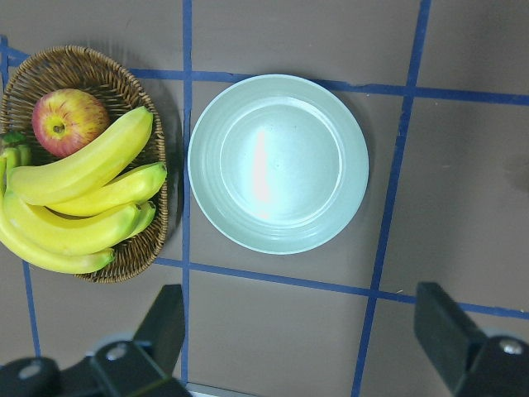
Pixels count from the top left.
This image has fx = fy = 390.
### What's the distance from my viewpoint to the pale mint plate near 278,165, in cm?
The camera is 43.2 centimeters from the pale mint plate near 278,165.

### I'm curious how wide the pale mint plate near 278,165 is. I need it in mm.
That'd be about 195 millimeters.

